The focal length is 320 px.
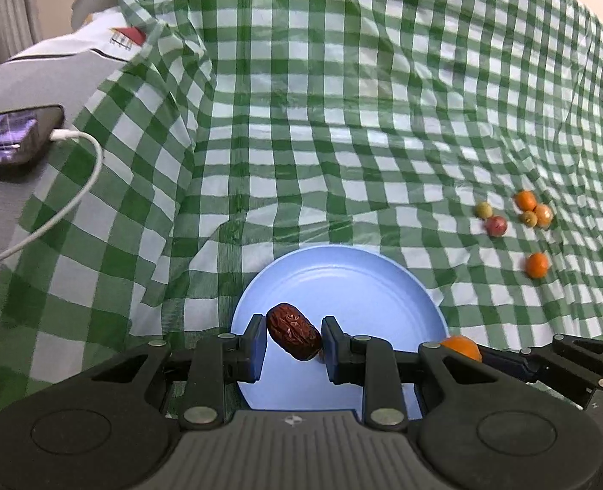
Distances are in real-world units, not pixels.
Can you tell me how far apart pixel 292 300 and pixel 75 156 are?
22.9cm

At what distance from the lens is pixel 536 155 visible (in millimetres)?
548

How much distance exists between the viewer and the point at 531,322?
1.048 ft

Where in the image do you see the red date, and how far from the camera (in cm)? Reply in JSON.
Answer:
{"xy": [293, 337], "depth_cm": 14.3}

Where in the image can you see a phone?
(7, 140)

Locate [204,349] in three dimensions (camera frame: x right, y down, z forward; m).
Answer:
(-0.029, 0.032, 0.089)

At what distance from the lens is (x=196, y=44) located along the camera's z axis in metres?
0.416

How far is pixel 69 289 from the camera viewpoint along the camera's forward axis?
0.557 feet

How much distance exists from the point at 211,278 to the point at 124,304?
10.6cm

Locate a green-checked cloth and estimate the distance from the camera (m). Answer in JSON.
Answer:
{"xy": [348, 110], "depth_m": 0.508}

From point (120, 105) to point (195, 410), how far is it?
31.3 centimetres

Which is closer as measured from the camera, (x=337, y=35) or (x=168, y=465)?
(x=168, y=465)

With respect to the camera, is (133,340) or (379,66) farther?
(379,66)

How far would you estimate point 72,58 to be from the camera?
239 mm

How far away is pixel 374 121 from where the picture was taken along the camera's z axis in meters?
0.511

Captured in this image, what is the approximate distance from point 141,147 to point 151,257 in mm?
124

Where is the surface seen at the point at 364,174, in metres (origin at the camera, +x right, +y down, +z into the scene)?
(0.087, -0.098, 0.427)

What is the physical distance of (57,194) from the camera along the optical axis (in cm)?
18.0

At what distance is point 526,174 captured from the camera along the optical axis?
50.3 cm

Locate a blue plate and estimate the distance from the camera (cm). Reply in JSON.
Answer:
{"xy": [369, 285], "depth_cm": 31.3}

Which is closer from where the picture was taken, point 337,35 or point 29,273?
point 29,273
